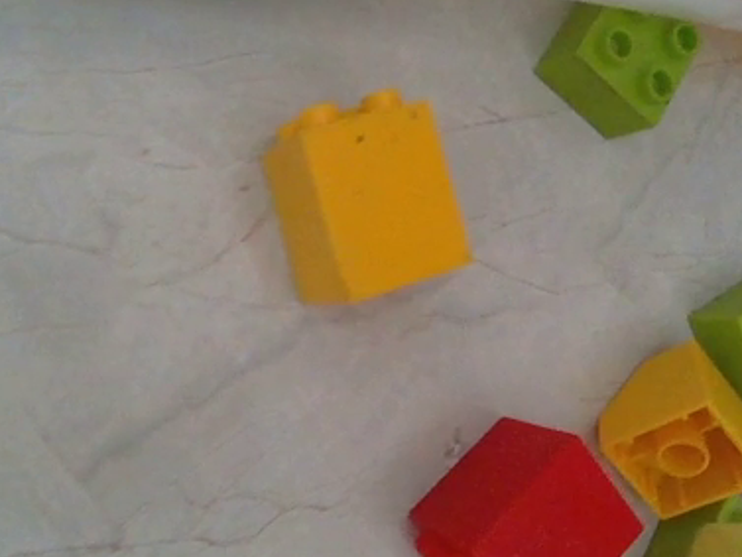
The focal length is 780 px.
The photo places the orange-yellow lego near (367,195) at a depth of seventeen centimetres.
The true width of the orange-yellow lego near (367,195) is four centimetres.
